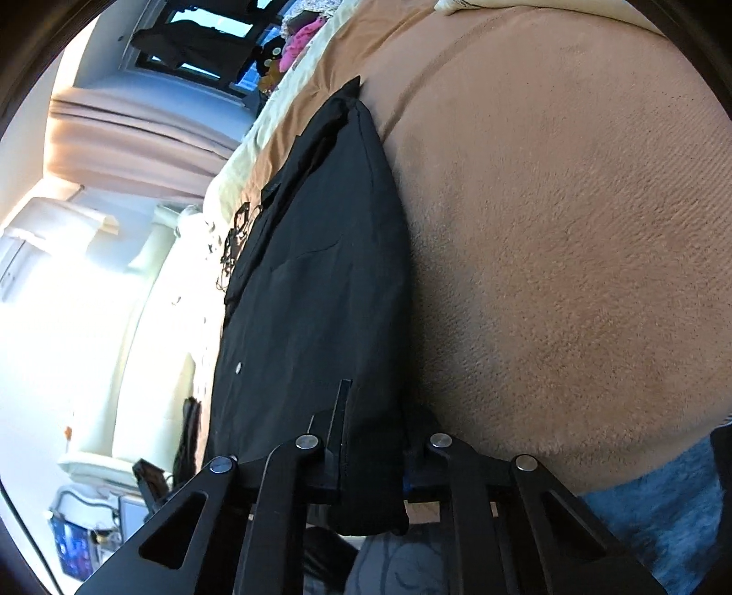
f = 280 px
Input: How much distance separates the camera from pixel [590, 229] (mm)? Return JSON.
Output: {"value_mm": 62}
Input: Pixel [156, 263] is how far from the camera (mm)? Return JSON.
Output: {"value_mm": 1371}
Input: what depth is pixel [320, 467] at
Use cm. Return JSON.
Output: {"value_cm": 7.3}
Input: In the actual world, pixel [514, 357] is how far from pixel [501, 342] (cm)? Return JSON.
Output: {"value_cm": 0.7}
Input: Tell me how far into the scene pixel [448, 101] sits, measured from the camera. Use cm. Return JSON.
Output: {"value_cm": 12.6}
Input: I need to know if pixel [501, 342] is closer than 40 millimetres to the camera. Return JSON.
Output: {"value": false}
